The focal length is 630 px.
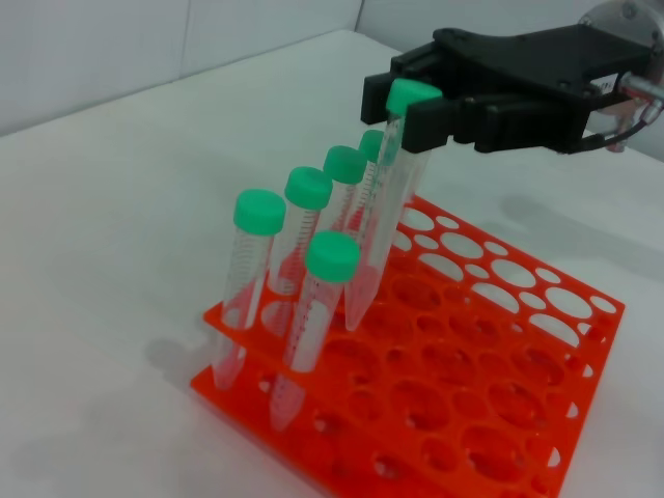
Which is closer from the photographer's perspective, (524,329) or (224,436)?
(224,436)

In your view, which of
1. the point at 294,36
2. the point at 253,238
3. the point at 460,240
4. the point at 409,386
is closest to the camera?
the point at 253,238

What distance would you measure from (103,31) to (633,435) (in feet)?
1.54

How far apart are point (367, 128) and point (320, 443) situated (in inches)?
15.78

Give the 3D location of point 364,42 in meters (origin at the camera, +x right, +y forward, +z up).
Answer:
(0.054, 0.862, 0.285)

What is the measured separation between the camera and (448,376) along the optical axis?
0.999 ft

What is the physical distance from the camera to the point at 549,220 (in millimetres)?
580

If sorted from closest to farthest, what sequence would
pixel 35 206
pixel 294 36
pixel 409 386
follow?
1. pixel 409 386
2. pixel 35 206
3. pixel 294 36

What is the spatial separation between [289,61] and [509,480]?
57.2 centimetres

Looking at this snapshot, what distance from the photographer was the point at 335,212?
1.059 ft

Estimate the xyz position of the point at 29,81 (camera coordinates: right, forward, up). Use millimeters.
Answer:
(-213, 460, 123)

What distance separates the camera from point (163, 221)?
423 mm

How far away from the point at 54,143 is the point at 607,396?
414 mm

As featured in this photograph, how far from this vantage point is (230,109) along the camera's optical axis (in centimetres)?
58.6

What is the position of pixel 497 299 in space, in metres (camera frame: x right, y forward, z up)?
(0.116, 0.427, -0.032)

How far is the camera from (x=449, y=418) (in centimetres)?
27.3

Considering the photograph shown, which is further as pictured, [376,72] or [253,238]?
[376,72]

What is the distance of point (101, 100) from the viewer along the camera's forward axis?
533 mm

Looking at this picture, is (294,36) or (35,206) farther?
(294,36)

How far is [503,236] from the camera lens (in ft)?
1.75

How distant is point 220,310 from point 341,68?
1.733 ft

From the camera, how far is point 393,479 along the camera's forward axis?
29.7 cm

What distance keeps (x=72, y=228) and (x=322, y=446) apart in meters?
0.21
